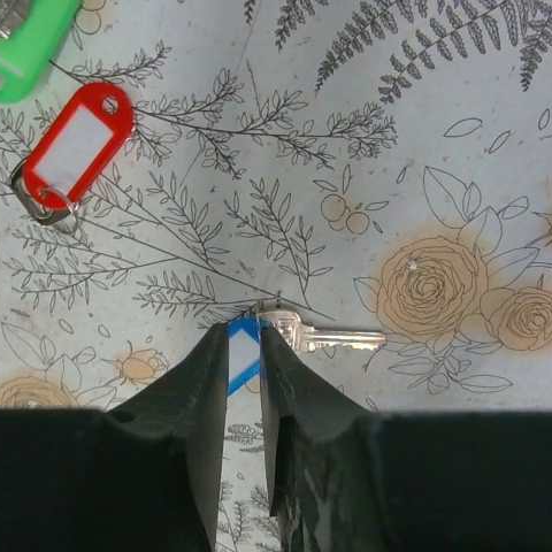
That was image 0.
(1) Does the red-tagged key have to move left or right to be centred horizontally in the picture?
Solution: right
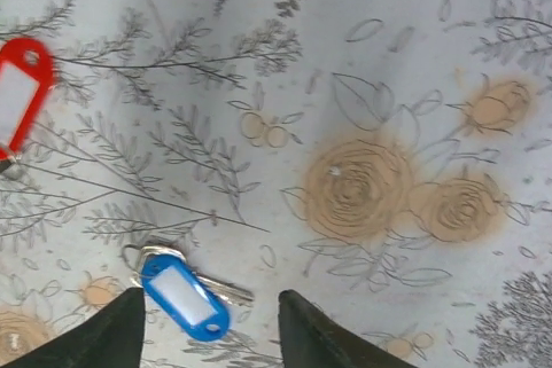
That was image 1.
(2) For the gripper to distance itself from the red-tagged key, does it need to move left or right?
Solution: right
